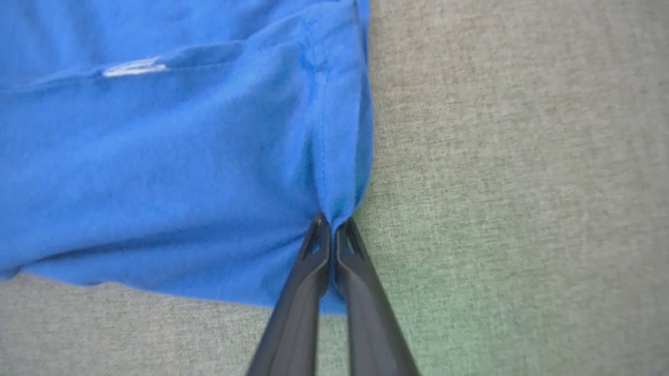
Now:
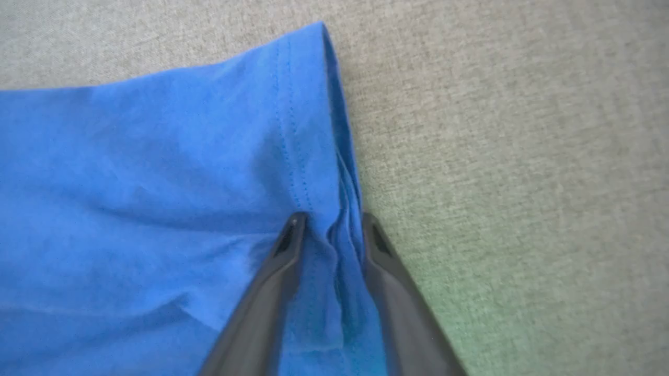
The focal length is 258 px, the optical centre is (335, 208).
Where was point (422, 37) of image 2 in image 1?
[469, 50]
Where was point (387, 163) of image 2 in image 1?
[423, 175]
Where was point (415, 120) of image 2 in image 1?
[455, 134]
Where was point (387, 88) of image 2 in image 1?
[430, 98]
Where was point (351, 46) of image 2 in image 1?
[396, 49]
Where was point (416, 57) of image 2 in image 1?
[462, 69]
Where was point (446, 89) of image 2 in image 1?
[489, 105]
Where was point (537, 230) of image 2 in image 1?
[562, 255]
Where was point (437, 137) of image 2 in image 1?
[476, 153]
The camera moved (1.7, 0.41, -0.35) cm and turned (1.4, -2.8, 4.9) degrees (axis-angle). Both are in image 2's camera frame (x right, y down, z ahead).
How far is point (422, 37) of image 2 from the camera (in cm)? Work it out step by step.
In image 1: (469, 50)
Lens distortion: small
With the camera's turn undone = (469, 50) rotated by (-1.4, 2.8, -4.9) degrees = (469, 43)
Shift in x = 469 - 422 = 47 px
Pixels from centre = 469 - 335 = 134 px
Depth = (focal length × move right - pixels from centre × move ahead) / shift = (258 × 1.7 - 134 × (-0.35)) / 47 = (438.6 - (-46.9)) / 47 = 485.5 / 47 = 10.3 cm
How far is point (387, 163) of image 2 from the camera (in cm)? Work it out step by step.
In image 1: (423, 175)
Lens distortion: small
With the camera's turn undone = (423, 175) rotated by (-1.4, 2.8, -4.9) degrees = (434, 173)
Shift in x = 434 - 387 = 47 px
Pixels from centre = 434 - 335 = 99 px
Depth = (focal length × move right - pixels from centre × move ahead) / shift = (258 × 1.7 - 99 × (-0.35)) / 47 = (438.6 - (-34.65)) / 47 = 473.25 / 47 = 10.1 cm
